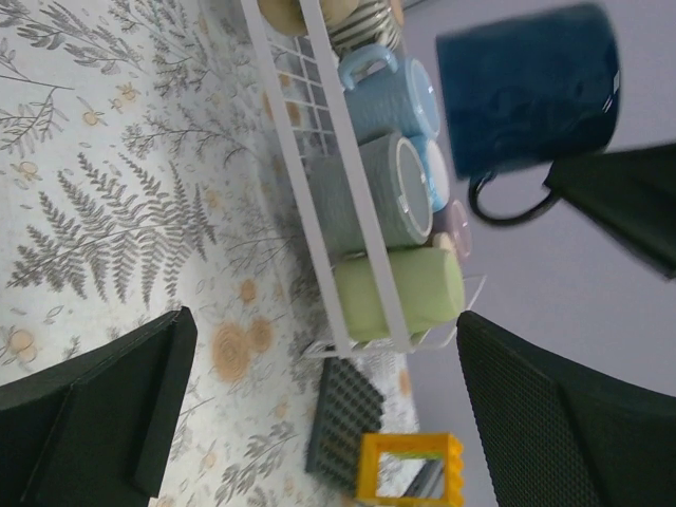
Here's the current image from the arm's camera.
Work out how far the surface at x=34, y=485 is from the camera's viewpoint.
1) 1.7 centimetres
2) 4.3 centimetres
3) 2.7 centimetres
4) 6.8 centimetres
4) 6.8 centimetres
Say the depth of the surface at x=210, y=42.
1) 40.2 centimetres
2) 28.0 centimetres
1) 40.2 centimetres
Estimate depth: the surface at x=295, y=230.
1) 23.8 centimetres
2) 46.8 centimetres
2) 46.8 centimetres
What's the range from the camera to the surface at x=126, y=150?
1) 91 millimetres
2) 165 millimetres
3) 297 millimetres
3) 297 millimetres
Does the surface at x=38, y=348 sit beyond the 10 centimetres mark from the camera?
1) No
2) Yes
2) Yes
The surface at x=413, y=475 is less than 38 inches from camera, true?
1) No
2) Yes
2) Yes
